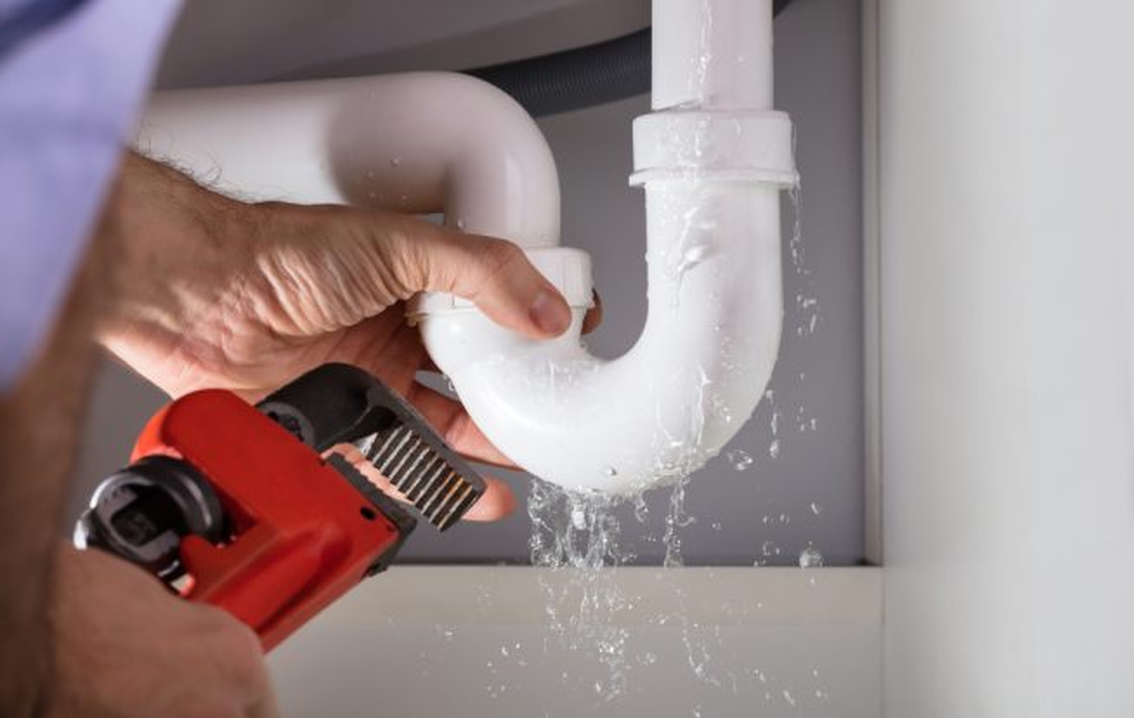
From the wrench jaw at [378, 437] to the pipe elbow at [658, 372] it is 9.0 centimeters.
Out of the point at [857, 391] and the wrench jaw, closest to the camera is the wrench jaw.
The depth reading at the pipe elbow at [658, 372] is 68.3 centimeters.
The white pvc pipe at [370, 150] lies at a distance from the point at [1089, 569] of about 28.8 centimeters.
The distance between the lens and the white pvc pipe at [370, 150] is 74.2 centimeters.
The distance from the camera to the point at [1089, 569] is 59.2 centimeters.
